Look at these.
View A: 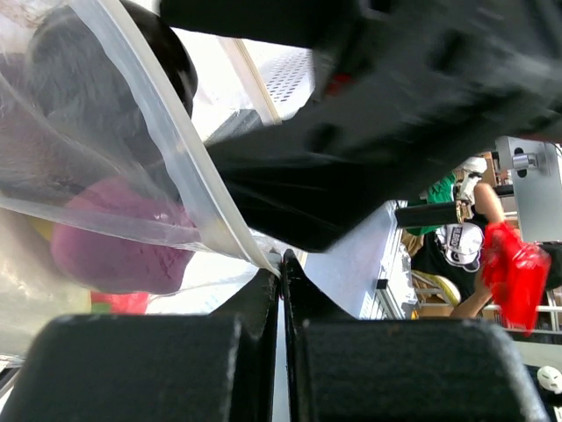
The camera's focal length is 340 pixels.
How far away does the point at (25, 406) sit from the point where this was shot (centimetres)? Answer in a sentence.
The depth is 3.0 centimeters.
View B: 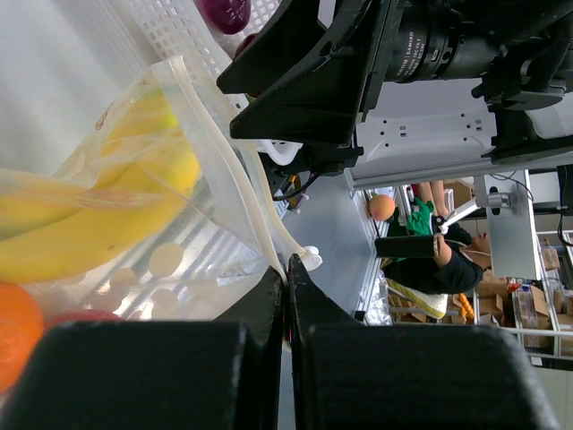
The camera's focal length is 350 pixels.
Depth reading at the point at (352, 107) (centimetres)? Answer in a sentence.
The depth is 23.6 centimeters.
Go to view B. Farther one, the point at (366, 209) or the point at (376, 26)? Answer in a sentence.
The point at (366, 209) is the farther one.
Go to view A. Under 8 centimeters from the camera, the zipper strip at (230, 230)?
no
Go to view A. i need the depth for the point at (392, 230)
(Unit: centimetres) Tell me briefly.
Depth: 100.7 centimeters.
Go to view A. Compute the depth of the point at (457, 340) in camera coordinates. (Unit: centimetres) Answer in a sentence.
It's roughly 3.3 centimeters from the lens.
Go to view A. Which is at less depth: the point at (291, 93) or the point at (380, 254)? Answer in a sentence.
The point at (291, 93) is closer.
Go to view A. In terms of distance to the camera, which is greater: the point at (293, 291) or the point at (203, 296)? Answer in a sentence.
That's the point at (203, 296).
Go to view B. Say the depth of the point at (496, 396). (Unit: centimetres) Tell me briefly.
3.0 centimeters or so.
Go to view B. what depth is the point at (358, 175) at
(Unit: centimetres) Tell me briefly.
Around 93.6 centimeters.
